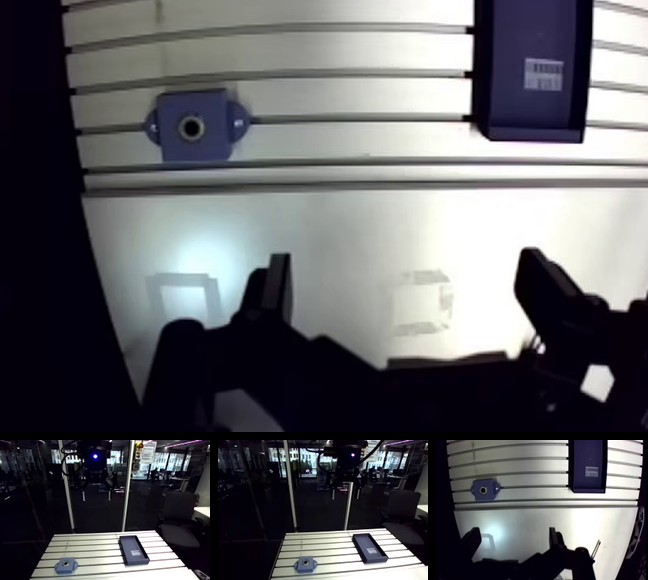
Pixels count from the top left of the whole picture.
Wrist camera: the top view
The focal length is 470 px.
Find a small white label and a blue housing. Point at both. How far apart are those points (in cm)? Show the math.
Small white label: at (543, 73), depth ≈ 47.6 cm
Blue housing: at (210, 130), depth ≈ 48.2 cm
Difference across the image ≈ 37.8 cm
Depth difference = 48.2 - 47.6 = 0.6 cm
Total distance = √(difference across the image² + depth difference²) = √(37.8² + 0.6²) = 37.8 cm
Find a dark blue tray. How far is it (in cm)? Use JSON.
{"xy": [532, 22], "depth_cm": 45.4}
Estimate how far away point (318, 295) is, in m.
0.575
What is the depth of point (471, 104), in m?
0.497
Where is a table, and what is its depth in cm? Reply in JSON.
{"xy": [357, 236], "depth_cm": 54.6}
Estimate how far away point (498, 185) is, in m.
0.527
